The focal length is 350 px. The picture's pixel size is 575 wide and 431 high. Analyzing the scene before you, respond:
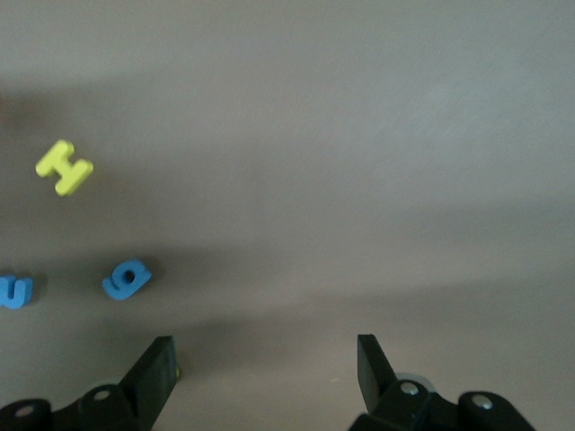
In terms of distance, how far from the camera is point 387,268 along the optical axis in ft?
0.885

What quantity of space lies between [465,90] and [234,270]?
22.2 cm

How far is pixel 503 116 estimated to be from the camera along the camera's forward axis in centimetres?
25.9

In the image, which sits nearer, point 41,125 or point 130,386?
point 130,386

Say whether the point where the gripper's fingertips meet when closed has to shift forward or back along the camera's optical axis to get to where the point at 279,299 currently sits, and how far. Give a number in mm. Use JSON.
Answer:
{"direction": "forward", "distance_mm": 109}

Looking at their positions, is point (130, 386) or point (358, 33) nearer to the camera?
point (130, 386)

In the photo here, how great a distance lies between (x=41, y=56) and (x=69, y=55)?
2.1 centimetres

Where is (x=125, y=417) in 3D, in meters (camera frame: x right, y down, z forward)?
(-0.044, 0.053, 0.091)

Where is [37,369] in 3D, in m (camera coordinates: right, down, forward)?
(-0.207, 0.125, 0.282)

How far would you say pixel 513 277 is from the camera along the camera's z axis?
0.268 metres

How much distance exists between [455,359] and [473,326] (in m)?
0.030

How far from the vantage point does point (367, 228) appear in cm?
26.8

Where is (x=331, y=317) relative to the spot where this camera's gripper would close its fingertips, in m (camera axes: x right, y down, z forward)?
(0.043, 0.019, 0.110)

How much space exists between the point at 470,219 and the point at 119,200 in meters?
0.272

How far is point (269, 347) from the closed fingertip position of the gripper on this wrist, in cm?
12.1

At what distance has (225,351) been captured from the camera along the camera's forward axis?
0.277m

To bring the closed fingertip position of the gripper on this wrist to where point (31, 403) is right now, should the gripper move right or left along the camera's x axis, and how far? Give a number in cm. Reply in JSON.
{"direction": "left", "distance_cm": 6.4}

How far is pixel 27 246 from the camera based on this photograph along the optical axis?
27.5 centimetres

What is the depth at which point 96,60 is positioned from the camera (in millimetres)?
262

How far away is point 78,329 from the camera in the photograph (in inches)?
10.98

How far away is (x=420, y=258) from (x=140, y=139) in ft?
0.768

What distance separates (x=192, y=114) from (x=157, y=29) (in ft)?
0.225

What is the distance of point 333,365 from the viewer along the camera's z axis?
27.6 centimetres

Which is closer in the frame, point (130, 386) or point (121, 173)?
point (130, 386)

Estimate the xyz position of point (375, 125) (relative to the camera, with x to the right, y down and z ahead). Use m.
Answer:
(0.064, -0.069, 0.262)
